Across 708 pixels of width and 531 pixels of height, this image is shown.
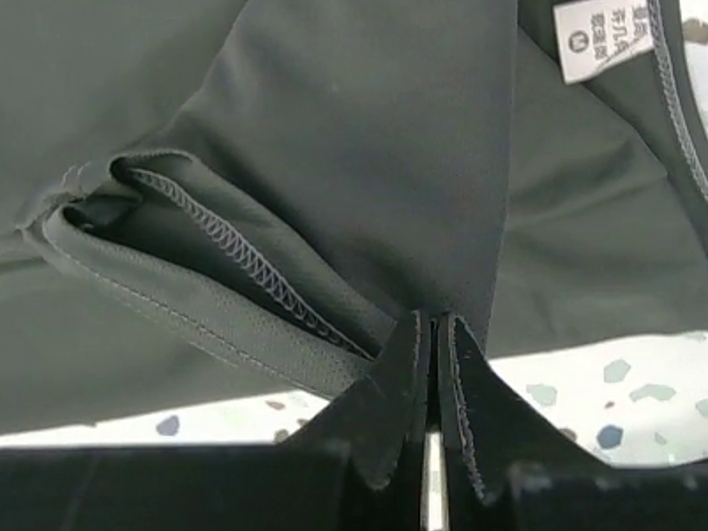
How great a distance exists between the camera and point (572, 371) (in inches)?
11.86

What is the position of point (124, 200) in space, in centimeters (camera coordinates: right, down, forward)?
(-7.5, -2.2, 24.0)

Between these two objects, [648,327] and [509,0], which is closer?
[509,0]

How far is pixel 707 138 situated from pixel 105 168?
0.206m

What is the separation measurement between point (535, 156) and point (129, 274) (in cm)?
14.2

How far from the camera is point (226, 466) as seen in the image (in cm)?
3.5

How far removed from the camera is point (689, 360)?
0.933ft

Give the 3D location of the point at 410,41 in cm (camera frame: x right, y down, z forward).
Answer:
(1.6, -6.3, 19.2)

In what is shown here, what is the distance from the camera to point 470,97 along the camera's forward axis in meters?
0.186

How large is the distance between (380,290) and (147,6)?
14.5cm

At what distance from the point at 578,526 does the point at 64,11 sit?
0.281 m

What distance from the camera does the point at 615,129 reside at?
237 millimetres

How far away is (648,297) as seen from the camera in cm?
26.8

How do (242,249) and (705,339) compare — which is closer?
(242,249)

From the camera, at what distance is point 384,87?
0.643 ft

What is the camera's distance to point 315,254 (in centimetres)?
19.8

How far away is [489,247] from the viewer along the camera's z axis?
0.595 ft

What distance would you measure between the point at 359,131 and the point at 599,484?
17.5cm

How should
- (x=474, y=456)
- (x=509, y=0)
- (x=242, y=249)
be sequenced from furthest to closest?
(x=242, y=249), (x=509, y=0), (x=474, y=456)

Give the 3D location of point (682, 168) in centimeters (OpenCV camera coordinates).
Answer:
(11.9, -3.5, 24.0)

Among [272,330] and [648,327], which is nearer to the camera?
[272,330]

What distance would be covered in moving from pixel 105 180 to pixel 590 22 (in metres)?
0.167

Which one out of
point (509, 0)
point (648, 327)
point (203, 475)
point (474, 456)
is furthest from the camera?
point (648, 327)
